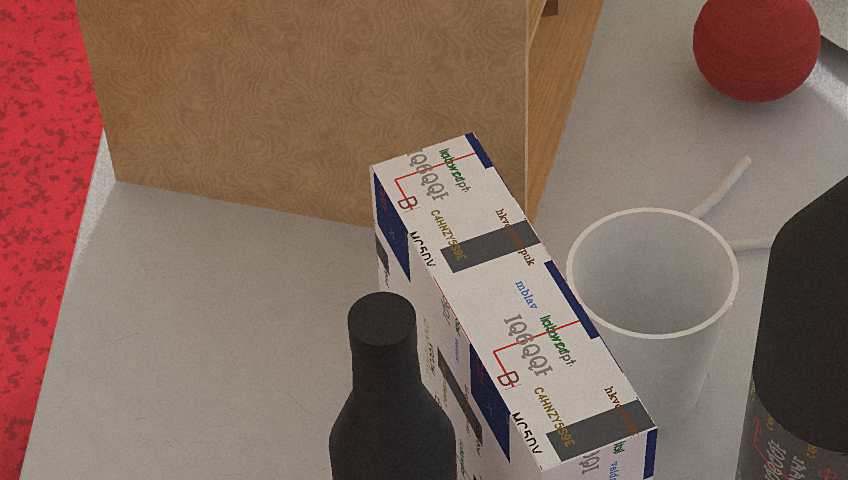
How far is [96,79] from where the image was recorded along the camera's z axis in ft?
3.731

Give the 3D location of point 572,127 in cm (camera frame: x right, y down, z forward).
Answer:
(9.5, -7.2, 122.1)

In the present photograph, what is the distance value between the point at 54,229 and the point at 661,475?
3.777ft

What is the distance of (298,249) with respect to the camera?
1162 millimetres

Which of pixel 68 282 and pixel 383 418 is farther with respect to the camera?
pixel 68 282

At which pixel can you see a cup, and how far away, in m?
[656, 295], 1.076 m

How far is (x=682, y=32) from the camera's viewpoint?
127.6 centimetres

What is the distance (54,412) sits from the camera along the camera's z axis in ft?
3.567

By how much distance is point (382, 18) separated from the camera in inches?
40.72

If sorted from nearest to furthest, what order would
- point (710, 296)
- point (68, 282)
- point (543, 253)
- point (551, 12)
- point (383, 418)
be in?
1. point (383, 418)
2. point (543, 253)
3. point (710, 296)
4. point (68, 282)
5. point (551, 12)

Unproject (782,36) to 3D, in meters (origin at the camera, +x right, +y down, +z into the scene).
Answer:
(0.221, -0.126, 1.176)

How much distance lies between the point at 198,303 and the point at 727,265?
321 millimetres

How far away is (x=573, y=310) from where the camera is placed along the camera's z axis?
36.28 inches

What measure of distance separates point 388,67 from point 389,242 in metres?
0.113

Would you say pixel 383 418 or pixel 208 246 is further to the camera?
pixel 208 246

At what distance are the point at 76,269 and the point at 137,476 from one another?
0.161 m

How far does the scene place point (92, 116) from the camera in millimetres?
2168

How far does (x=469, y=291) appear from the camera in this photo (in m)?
0.932
